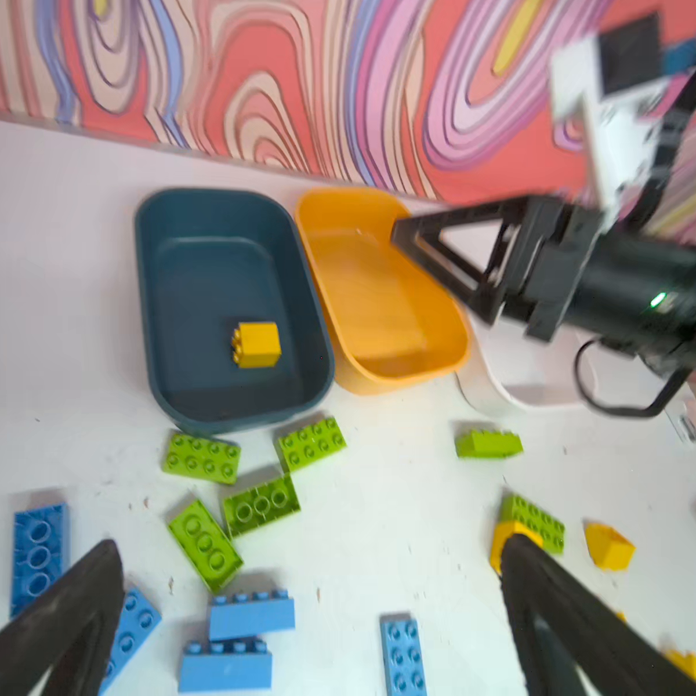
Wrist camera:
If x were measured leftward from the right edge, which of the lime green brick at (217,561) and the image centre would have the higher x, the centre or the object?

the object

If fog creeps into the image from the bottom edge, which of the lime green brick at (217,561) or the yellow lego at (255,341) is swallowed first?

the lime green brick

